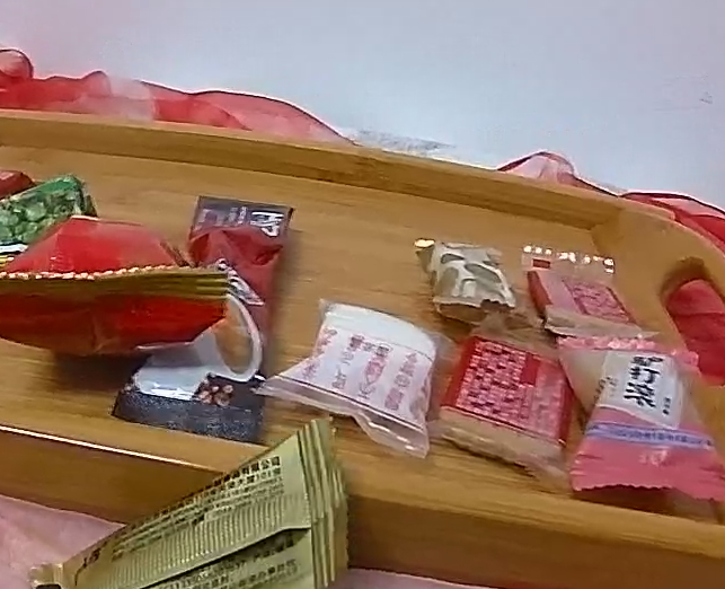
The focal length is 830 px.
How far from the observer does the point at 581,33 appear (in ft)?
1.992

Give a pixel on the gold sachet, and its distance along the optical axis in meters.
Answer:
[219,557], 0.131 meters

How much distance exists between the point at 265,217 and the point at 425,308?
0.068 meters

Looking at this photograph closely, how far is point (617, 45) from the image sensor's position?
60.8cm

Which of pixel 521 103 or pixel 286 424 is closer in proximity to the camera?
pixel 286 424

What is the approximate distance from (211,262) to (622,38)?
1.509 feet

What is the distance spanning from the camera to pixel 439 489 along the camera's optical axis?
181 millimetres

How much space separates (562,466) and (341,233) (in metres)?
0.164

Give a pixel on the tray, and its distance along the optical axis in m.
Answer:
(560, 546), 0.180 m

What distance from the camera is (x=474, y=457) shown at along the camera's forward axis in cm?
22.2

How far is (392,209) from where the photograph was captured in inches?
15.25

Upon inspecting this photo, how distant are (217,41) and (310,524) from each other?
0.570 m

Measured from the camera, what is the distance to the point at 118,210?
1.123 feet

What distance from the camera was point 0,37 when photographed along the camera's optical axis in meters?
0.646

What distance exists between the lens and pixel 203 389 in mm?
212

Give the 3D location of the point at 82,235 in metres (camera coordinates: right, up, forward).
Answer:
(-0.071, 0.016, 0.209)

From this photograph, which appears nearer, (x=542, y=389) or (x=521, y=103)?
(x=542, y=389)

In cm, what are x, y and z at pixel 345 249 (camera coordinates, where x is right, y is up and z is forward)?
(-0.6, 1.8, 33.5)

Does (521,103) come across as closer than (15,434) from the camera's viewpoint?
No
